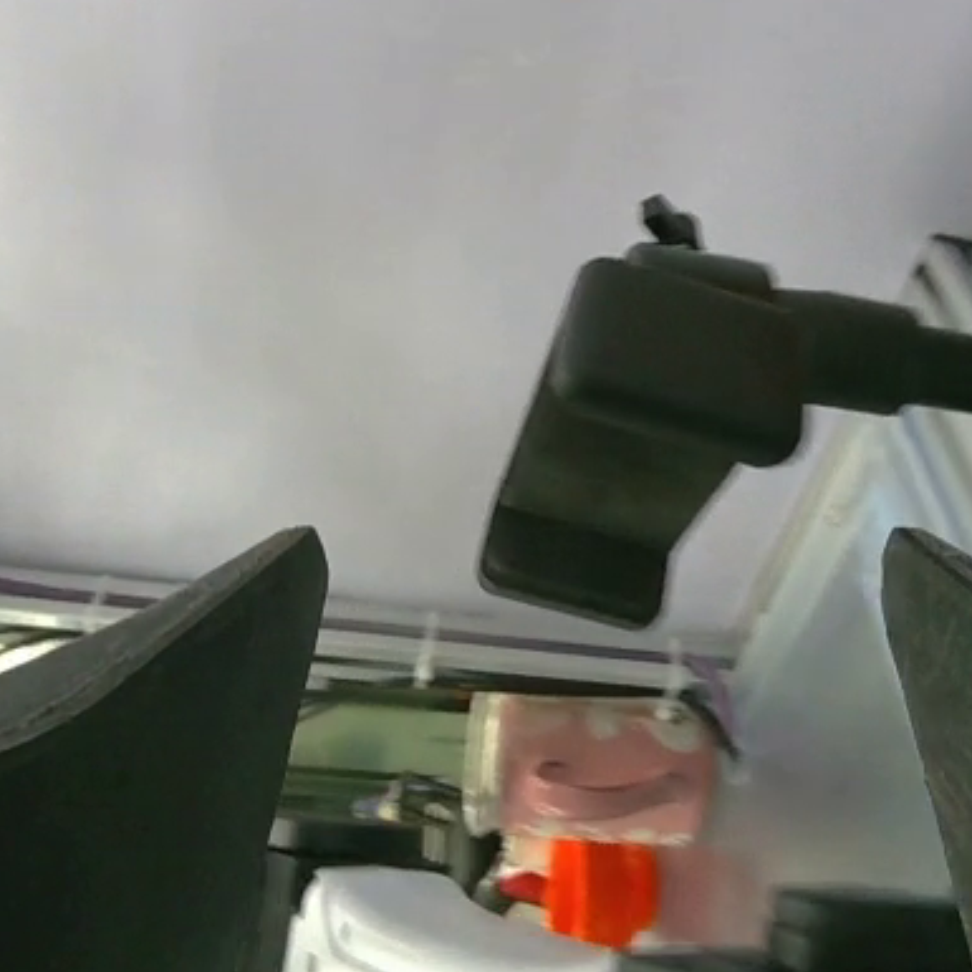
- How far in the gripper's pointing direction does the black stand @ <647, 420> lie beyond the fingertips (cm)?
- 0.7 centimeters
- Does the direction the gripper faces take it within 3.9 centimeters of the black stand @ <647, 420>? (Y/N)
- Y
